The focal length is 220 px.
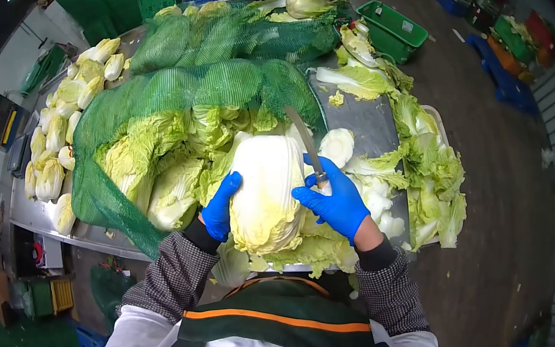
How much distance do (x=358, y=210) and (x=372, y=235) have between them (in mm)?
40

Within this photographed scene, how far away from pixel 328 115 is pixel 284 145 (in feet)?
1.23

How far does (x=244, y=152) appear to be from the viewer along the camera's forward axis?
12.14 inches

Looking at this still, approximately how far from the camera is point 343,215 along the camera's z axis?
27.8 centimetres

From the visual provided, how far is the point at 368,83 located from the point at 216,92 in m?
0.47

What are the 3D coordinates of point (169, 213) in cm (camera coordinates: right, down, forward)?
(-25.1, 9.0, 46.5)

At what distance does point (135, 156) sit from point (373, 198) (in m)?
0.56

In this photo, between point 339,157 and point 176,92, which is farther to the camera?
point 339,157

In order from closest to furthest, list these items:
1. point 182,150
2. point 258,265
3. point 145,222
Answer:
point 145,222, point 258,265, point 182,150

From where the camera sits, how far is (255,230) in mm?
300

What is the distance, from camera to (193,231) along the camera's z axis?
352 mm

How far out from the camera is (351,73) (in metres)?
0.61

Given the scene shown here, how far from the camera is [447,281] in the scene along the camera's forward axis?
960 millimetres

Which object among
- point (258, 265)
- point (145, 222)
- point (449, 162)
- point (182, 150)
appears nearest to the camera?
point (145, 222)

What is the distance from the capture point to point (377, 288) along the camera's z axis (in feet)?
0.88

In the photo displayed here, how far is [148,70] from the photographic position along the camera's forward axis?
0.58 metres

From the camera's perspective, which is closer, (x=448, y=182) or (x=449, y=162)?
(x=448, y=182)

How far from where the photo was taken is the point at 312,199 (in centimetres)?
28.4

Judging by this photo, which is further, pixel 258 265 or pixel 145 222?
pixel 258 265

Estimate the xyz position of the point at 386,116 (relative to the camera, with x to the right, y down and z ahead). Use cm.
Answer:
(32.7, -17.6, 58.9)

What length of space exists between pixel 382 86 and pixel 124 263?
2.11 m

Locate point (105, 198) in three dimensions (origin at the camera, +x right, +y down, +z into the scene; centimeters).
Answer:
(-40.2, 5.1, 39.9)

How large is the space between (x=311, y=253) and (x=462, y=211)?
2.223ft
